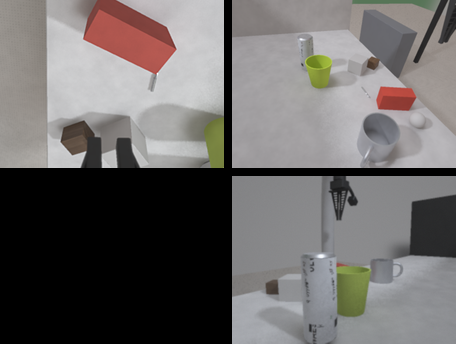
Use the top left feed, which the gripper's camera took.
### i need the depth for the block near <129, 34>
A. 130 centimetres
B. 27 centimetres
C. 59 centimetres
B.

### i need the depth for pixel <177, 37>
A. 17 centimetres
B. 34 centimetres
B.

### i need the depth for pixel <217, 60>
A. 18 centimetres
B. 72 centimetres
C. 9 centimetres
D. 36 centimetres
D.

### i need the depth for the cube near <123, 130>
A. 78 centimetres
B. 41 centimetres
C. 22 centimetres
B.

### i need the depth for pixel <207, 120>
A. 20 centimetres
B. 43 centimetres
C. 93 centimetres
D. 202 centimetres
B.

